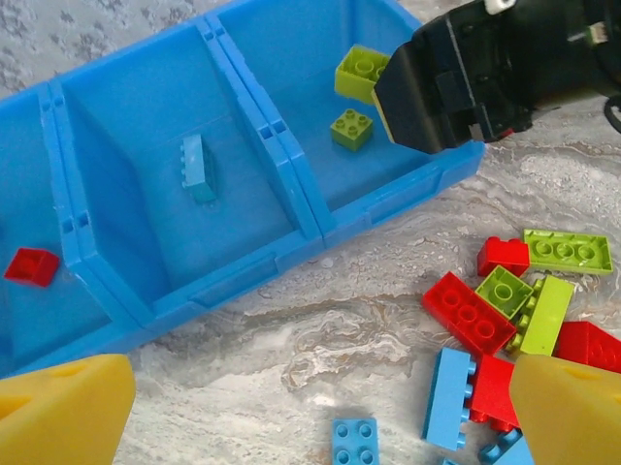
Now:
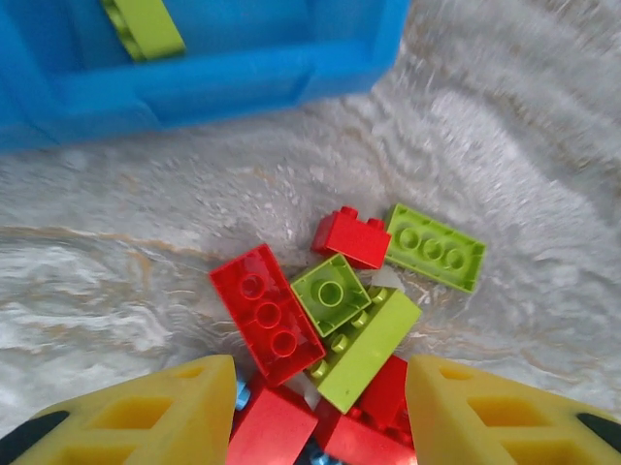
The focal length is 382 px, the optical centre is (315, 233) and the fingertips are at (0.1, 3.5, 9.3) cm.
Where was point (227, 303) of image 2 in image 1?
[438, 312]
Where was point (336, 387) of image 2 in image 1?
[533, 346]
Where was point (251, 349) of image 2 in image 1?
[466, 336]
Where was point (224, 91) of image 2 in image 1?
[401, 196]
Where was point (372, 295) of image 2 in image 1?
[532, 285]
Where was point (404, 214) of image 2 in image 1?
[532, 235]
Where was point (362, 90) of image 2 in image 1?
[471, 175]
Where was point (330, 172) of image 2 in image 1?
[471, 227]
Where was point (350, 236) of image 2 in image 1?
[500, 251]
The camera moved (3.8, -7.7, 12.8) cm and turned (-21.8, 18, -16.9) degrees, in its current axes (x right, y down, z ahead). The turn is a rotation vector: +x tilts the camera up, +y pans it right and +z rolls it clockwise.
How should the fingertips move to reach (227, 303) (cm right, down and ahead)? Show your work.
Same point in image 1: (438, 312)
Lens distortion: small
Without the rotation = (438, 312) rotated by (21.8, -18, 16.9) degrees = (308, 179)
Shift in y = 179 - 303 = -124 px
Pixels from centre = 179 - 233 = -54 px
Depth = (focal length · move down - pixels from centre · move ahead) / shift = (382 · (-7.7) - (-54) · 12.8) / (-124) = (-2941.4 - (-691.2)) / (-124) = -2250.2 / (-124) = 18.1 cm
Right of the camera = (x - centre x) · depth / focal length = (227 - 315) · 18.1 / 382 = -4.2 cm
Down from the camera = (y - centre y) · depth / focal length = (303 - 233) · 18.1 / 382 = 3.3 cm
From the fingertips = (right, down, depth) - fingertips = (-4.2, 3.3, 18.1) - (0.1, 3.5, 9.3) = (-4.3, -0.2, 8.8) cm
Would the fingertips close on that exact spot? no
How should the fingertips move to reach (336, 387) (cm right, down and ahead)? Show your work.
Same point in image 1: (533, 346)
Lens distortion: small
Without the rotation = (533, 346) rotated by (21.8, -18, 16.9) degrees = (372, 228)
Shift in y = 228 - 387 = -159 px
Pixels from centre = 228 - 233 = -5 px
Depth = (focal length · move down - pixels from centre · move ahead) / shift = (382 · (-7.7) - (-5) · 12.8) / (-159) = (-2941.4 - (-64)) / (-159) = -2877.4 / (-159) = 18.1 cm
Right of the camera = (x - centre x) · depth / focal length = (336 - 315) · 18.1 / 382 = 1.0 cm
Down from the camera = (y - centre y) · depth / focal length = (387 - 233) · 18.1 / 382 = 7.3 cm
From the fingertips = (right, down, depth) - fingertips = (1.0, 7.3, 18.1) - (0.1, 3.5, 9.3) = (0.9, 3.8, 8.8) cm
Would the fingertips close on that exact spot? no
